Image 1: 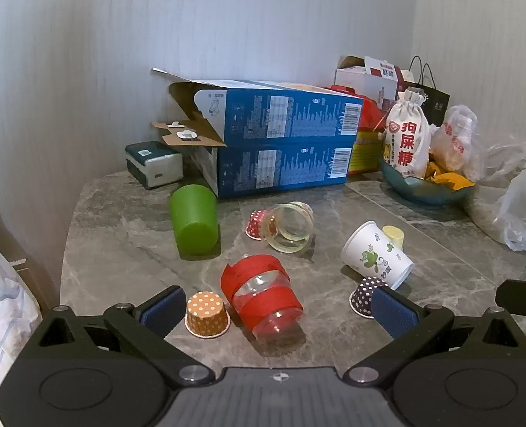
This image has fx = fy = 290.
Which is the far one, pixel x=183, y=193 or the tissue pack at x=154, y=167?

I think the tissue pack at x=154, y=167.

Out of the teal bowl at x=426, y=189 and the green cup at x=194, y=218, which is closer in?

That's the green cup.

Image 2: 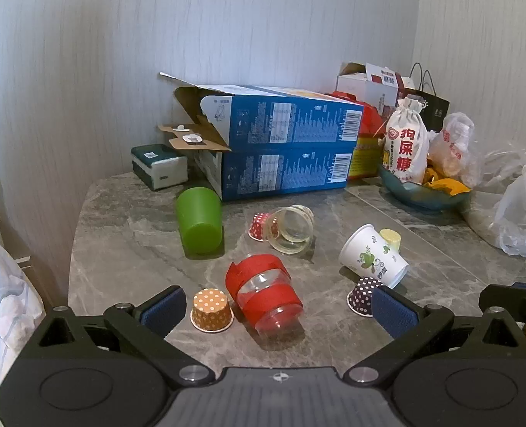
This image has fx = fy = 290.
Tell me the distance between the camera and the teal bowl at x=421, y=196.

Approximately 0.550 metres.

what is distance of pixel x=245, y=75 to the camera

0.710 metres.

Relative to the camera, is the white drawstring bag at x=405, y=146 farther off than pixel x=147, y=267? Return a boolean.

True

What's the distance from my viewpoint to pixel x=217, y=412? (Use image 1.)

Maybe 0.046 metres.

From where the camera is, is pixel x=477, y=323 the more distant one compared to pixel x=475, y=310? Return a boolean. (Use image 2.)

False

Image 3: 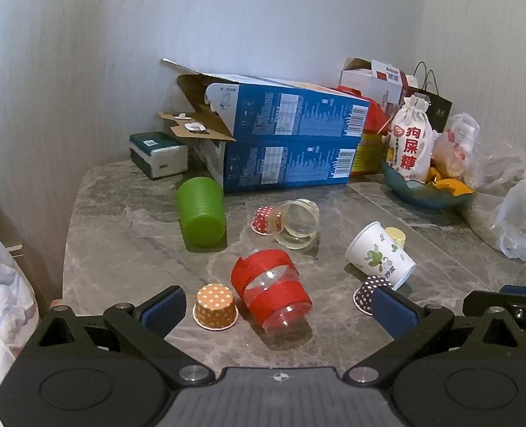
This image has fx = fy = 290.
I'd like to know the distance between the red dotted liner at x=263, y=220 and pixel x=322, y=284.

They're about 0.135 metres apart.

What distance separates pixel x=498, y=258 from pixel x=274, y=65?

About 0.735 metres.

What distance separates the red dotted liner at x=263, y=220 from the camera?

Estimated at 0.433 metres.

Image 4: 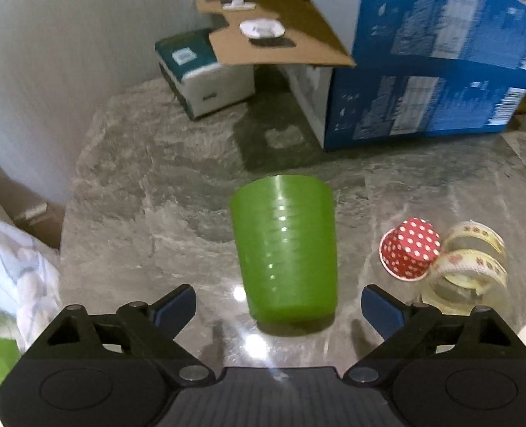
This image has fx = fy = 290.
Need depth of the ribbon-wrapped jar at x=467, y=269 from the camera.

It's roughly 0.145 metres from the lens.

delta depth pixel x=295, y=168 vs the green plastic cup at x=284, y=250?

Estimated 0.113 metres.

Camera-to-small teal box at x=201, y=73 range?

The small teal box at x=201, y=73 sits about 0.280 metres away.

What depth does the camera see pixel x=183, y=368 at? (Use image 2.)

About 0.060 metres.

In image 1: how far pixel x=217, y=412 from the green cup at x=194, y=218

Roughly 0.335 metres.

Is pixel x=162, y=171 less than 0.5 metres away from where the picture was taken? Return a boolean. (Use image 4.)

True

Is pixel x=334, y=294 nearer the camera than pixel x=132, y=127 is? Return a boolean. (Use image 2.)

True

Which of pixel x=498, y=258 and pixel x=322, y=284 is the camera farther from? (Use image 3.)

Looks like pixel x=498, y=258.

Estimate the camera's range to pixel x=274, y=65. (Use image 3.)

Estimated at 0.715 metres.

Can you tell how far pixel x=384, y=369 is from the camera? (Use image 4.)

The depth is 0.058 metres.

